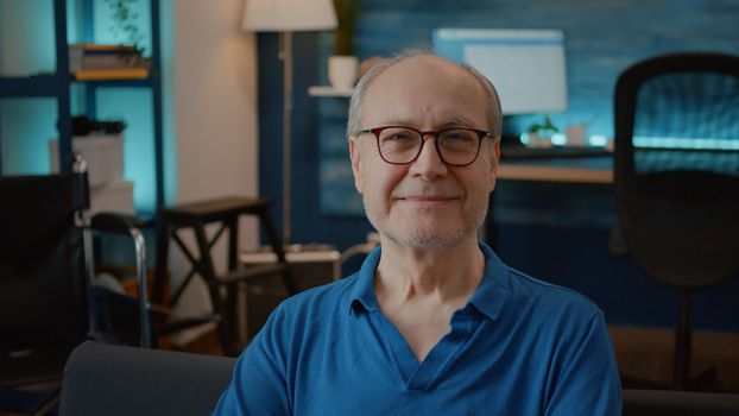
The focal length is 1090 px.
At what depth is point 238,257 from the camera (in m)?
4.38

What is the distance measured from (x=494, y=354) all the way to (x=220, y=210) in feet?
8.36

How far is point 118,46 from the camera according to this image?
151 inches

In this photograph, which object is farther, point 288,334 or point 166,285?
point 166,285

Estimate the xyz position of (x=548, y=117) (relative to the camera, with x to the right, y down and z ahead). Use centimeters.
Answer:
(76, -38, 461)

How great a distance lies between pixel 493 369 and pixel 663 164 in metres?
1.98

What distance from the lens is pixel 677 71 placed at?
3.24 metres

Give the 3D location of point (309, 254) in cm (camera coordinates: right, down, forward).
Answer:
(-25, 20, 458)

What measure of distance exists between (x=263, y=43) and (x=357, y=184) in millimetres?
3462

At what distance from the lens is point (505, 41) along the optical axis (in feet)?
14.8

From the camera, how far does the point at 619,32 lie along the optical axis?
4.52 meters

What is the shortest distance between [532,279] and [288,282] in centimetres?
286

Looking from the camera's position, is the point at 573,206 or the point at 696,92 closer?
the point at 696,92

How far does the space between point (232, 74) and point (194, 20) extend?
1.43 feet

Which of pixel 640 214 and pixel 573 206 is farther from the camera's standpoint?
pixel 573 206

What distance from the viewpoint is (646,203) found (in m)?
3.28

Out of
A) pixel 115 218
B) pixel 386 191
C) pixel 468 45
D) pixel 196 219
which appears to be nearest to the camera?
pixel 386 191

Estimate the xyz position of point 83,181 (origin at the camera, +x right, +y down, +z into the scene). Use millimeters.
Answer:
(-834, -78, 3182)

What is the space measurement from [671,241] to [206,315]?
1.66m

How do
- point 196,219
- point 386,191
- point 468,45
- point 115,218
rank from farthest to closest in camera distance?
point 468,45, point 196,219, point 115,218, point 386,191

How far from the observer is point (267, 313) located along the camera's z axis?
4.50 metres

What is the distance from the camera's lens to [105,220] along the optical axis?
321 cm

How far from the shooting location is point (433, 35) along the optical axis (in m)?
4.53
